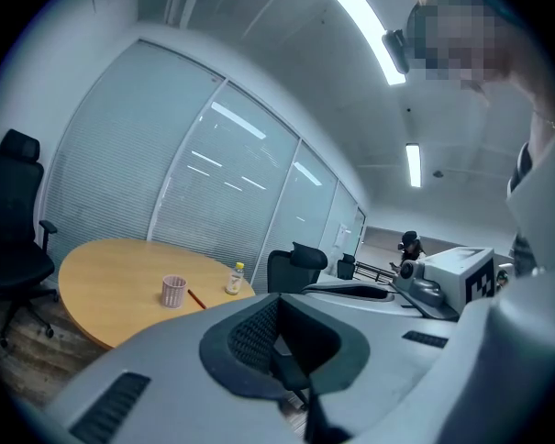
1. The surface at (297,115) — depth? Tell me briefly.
1.53 m from the camera.
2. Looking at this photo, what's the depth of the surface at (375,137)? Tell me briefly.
2.06 m or so.
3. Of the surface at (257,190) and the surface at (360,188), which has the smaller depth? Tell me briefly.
The surface at (257,190).
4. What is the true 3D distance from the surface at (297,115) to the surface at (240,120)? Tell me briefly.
0.82 m or so.
